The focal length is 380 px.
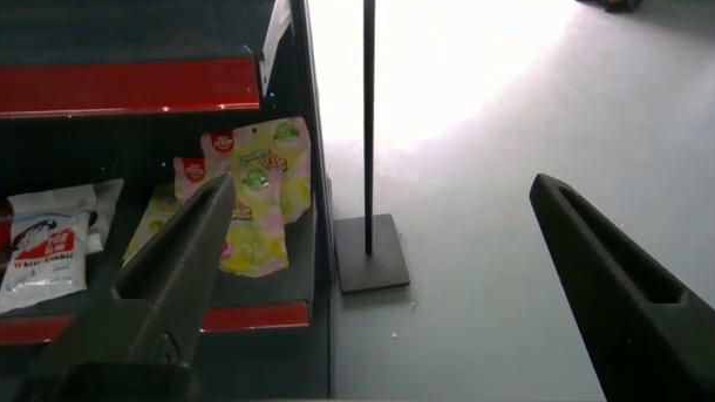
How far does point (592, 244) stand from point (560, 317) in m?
1.291

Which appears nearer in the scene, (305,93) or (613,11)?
(305,93)

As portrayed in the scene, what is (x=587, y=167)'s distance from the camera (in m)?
1.646

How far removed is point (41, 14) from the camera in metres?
0.405

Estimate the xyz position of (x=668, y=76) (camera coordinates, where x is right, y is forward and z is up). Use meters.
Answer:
(1.600, 2.020, 0.640)

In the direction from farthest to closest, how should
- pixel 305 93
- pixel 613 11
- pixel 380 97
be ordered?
pixel 613 11
pixel 380 97
pixel 305 93

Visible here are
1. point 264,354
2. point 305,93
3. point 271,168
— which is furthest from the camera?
point 264,354

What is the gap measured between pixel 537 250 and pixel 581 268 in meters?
1.396

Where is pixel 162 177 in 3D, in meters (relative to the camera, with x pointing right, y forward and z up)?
(-0.405, 0.804, 0.049)

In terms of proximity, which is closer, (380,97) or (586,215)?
(586,215)

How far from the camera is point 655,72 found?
6.716 ft

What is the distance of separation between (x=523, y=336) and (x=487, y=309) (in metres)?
0.123

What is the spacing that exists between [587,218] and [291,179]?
590 mm

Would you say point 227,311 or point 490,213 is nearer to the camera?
point 227,311

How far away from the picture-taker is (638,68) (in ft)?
6.756

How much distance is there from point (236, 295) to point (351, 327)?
2.000 ft

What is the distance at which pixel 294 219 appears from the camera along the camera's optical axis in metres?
0.729

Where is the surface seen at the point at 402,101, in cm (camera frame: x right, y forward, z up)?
(22.2, 188.7, 48.2)

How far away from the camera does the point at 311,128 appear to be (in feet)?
2.375

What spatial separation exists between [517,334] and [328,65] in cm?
157.9

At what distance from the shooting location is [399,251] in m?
1.306

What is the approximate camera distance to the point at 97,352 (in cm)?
6.5

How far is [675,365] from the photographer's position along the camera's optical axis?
6.8 cm
